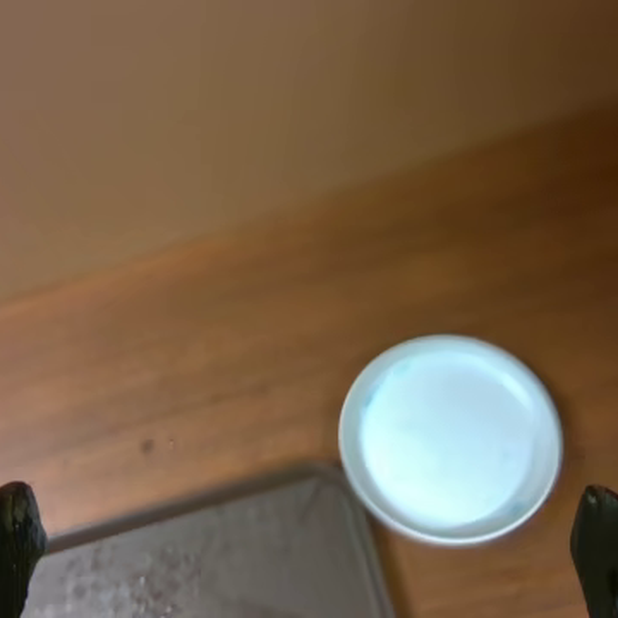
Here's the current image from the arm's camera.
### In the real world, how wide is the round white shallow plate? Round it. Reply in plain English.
The breadth of the round white shallow plate is about 19 cm.

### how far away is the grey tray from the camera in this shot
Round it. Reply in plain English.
The picture puts the grey tray at a depth of 48 cm.

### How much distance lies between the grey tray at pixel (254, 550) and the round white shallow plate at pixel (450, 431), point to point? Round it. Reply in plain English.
Going straight from the grey tray at pixel (254, 550) to the round white shallow plate at pixel (450, 431) covers 20 cm.

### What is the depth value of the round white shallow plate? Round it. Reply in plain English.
The round white shallow plate sits 50 cm from the camera.

